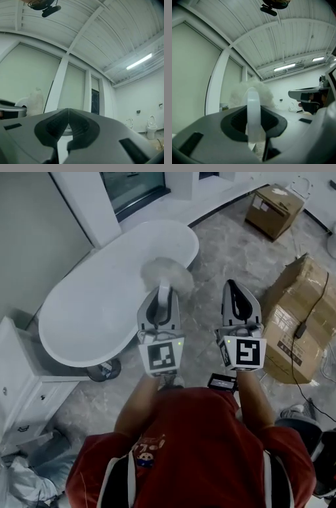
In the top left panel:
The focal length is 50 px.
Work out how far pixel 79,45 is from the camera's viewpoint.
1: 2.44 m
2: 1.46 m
2
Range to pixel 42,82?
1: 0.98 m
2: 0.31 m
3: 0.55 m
1
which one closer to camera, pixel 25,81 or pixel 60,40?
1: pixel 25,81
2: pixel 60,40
1
